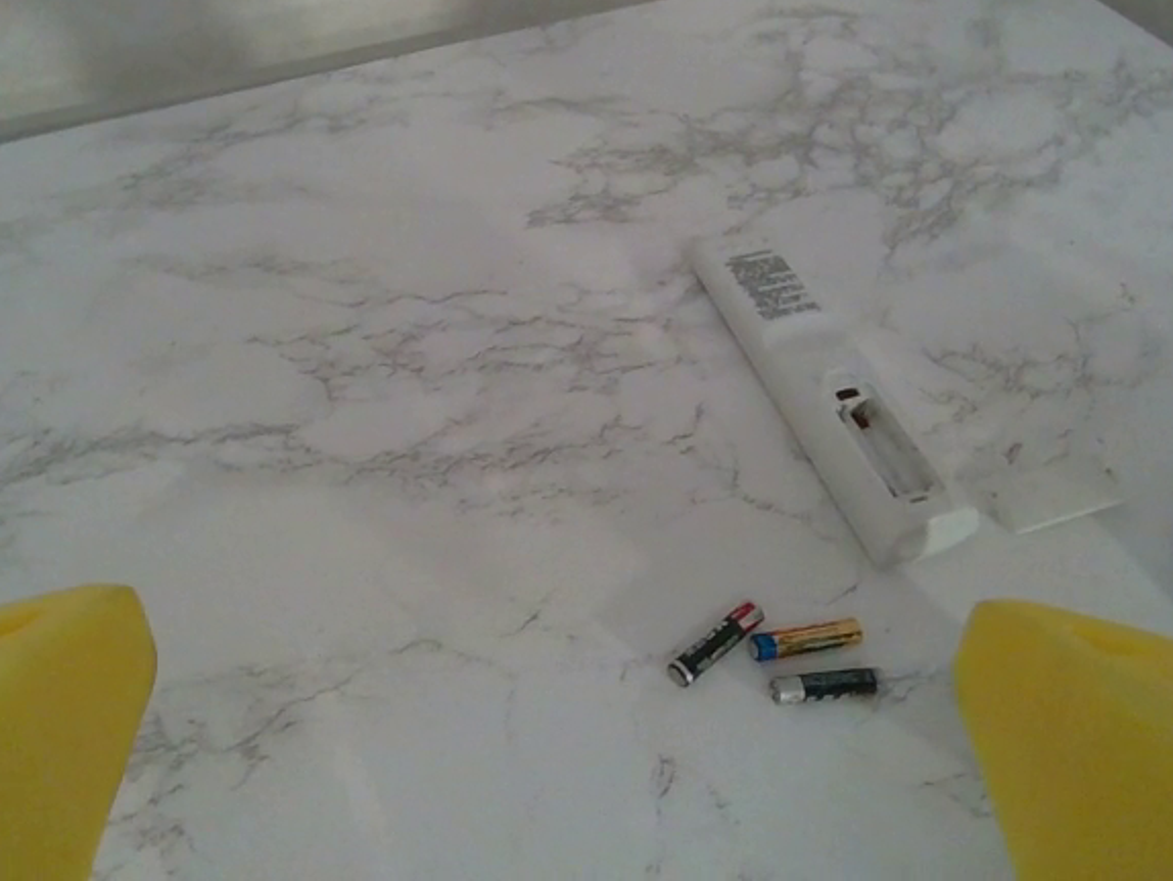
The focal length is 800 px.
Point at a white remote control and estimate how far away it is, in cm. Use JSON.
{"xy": [906, 514], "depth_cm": 31.8}
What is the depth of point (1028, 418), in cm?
38.2
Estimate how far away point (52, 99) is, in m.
0.443
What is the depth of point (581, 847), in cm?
25.9
